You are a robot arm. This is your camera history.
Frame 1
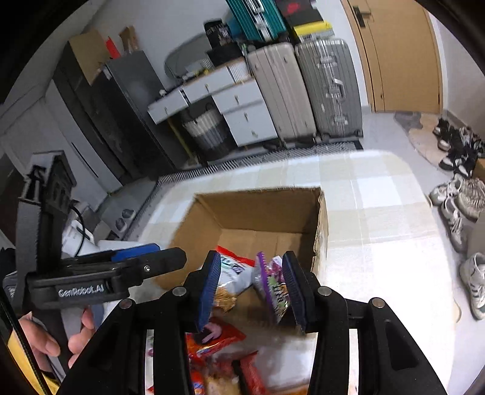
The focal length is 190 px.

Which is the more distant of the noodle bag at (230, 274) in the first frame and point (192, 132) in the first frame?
point (192, 132) in the first frame
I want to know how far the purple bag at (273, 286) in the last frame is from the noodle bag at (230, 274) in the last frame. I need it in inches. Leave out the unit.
2.8
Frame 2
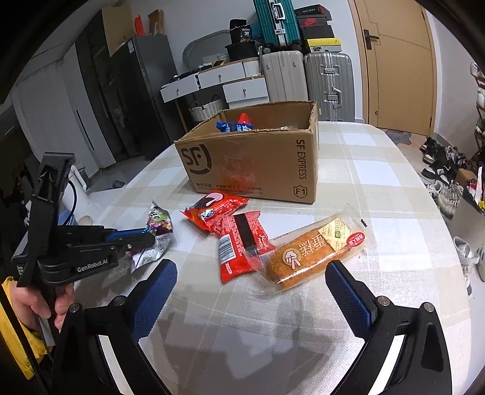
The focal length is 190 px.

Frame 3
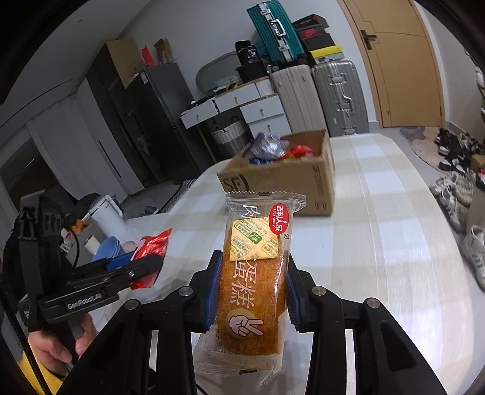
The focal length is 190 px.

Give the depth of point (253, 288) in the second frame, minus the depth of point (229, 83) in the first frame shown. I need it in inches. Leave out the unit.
-35.6
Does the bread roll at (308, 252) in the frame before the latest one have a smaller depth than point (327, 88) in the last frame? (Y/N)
Y
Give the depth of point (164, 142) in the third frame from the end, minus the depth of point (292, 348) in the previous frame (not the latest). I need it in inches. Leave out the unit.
57.5
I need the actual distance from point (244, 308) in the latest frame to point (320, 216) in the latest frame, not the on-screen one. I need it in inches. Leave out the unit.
9.6
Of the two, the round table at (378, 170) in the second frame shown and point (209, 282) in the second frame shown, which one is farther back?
round table at (378, 170) in the second frame shown
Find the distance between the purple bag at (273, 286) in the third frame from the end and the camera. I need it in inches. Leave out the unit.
7.0
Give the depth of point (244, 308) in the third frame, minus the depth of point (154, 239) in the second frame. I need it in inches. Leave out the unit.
-4.4
